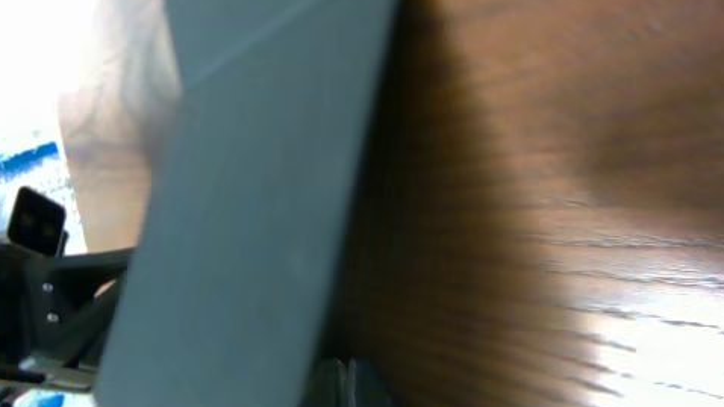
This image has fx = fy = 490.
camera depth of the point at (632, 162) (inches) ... 3.9
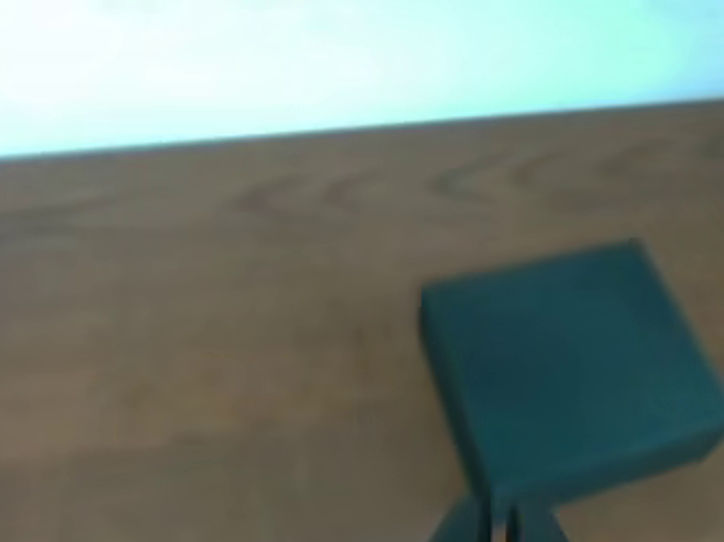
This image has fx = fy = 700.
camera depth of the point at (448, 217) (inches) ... 28.8
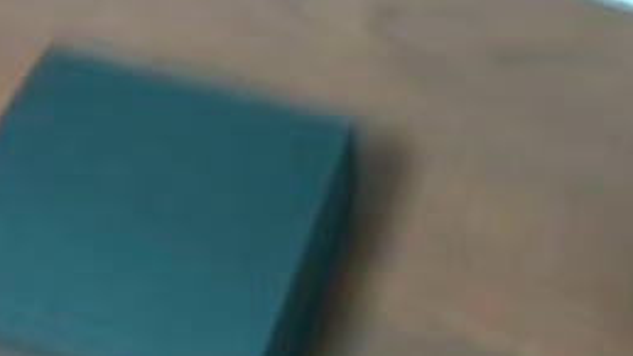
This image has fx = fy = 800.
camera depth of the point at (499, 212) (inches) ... 21.8
